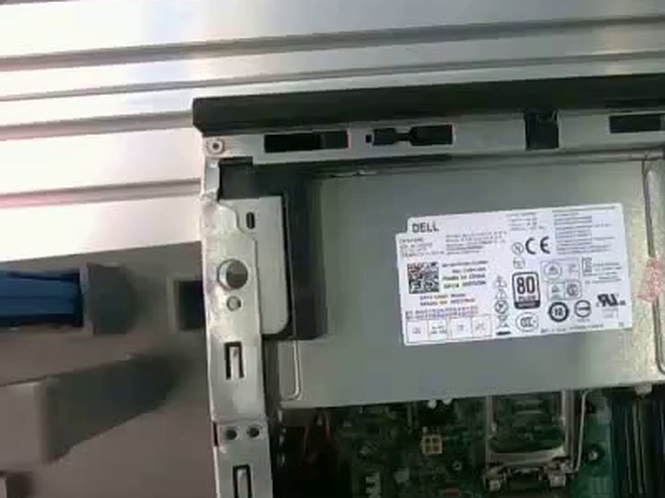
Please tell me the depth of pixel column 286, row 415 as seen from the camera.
245 millimeters.

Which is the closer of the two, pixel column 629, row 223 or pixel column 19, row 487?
Pixel column 629, row 223.

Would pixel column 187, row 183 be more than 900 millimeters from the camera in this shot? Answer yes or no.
No.

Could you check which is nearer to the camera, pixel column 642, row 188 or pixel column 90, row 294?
Pixel column 642, row 188.

